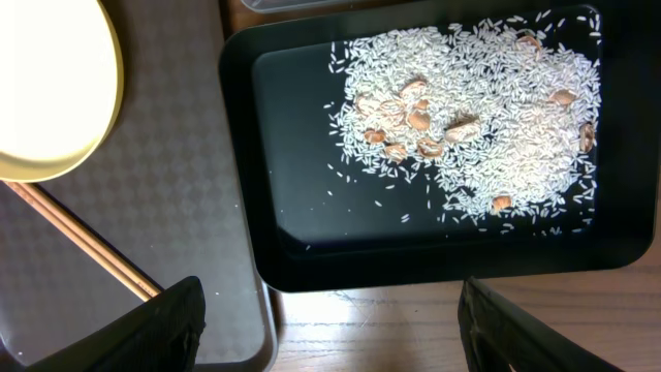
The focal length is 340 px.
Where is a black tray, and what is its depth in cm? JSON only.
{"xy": [368, 251], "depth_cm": 27.8}
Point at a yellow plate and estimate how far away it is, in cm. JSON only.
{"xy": [58, 114], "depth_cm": 27.3}
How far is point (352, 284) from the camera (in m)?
0.25
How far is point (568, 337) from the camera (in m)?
0.28
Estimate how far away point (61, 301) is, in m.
0.32
